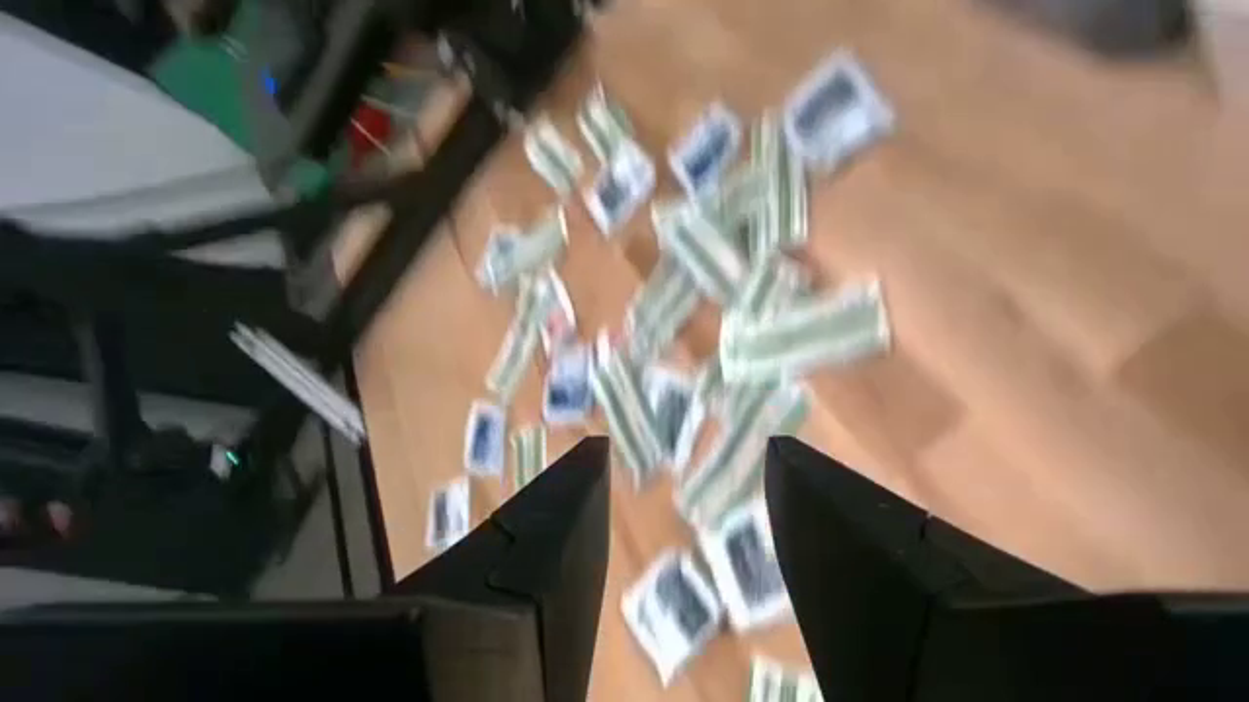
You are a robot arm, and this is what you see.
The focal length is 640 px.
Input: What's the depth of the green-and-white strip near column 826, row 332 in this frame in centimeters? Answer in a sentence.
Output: The green-and-white strip near column 826, row 332 sits about 30.5 centimetres away.
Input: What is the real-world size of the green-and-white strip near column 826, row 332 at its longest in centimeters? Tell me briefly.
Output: Best guess, 8.6 centimetres.
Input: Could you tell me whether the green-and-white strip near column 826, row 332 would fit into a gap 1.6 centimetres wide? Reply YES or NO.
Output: NO
